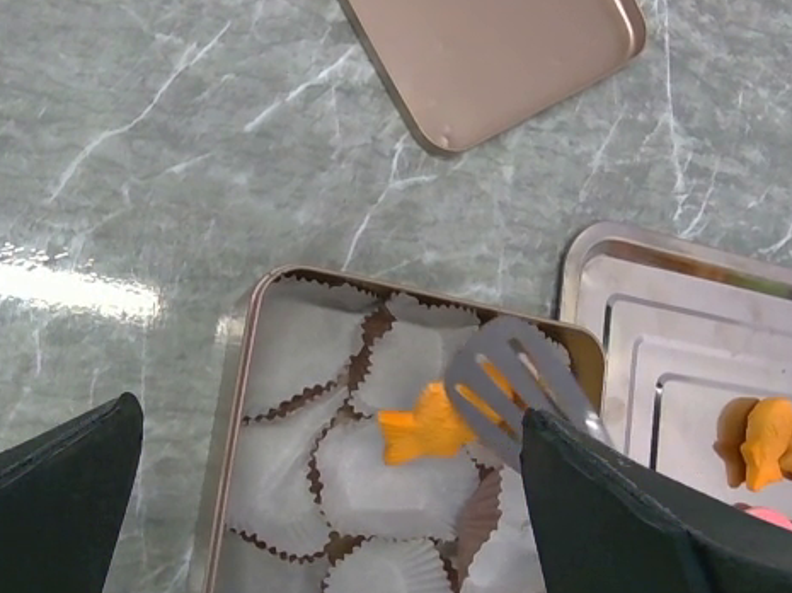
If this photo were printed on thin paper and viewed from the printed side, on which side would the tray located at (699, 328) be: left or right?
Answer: right
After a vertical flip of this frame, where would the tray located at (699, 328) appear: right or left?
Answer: right
